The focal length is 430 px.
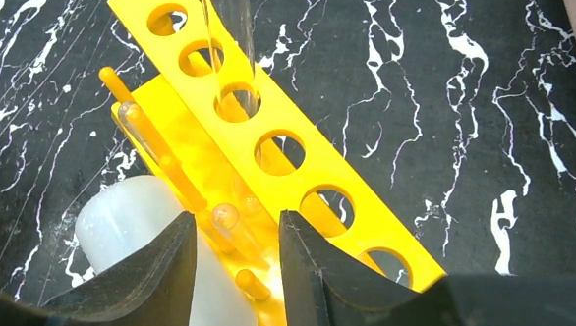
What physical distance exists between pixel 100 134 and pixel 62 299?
0.243 m

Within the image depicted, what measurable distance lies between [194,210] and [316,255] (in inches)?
6.20

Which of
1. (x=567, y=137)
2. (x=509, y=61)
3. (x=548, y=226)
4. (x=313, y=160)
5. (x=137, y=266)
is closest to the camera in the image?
(x=137, y=266)

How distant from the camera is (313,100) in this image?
0.965 feet

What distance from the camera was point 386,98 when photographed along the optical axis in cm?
29.2

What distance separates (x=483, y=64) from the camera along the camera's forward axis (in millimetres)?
299

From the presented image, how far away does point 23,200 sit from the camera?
0.275 meters

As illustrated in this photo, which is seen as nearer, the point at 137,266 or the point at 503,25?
the point at 137,266

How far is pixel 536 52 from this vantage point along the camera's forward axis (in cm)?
30.0

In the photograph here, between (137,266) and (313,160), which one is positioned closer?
(137,266)

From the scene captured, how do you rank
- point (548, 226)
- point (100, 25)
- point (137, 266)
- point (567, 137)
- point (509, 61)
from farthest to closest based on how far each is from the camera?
point (100, 25)
point (509, 61)
point (567, 137)
point (548, 226)
point (137, 266)

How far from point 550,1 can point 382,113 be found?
0.484 feet

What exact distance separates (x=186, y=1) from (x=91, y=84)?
0.134m

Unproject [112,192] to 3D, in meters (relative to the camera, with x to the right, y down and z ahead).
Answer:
(-0.092, 0.016, 0.213)

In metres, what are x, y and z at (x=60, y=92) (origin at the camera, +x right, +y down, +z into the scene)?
(-0.173, -0.054, 0.307)

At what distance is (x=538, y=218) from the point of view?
258mm

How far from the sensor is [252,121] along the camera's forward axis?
0.615ft

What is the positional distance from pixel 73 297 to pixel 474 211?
0.239 meters

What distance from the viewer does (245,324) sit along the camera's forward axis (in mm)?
201

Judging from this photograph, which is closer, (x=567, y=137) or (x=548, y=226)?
(x=548, y=226)

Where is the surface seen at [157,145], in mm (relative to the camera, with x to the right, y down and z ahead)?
(-69, -9, 220)

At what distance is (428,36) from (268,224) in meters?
0.177

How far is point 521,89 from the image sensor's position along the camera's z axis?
29.0 centimetres
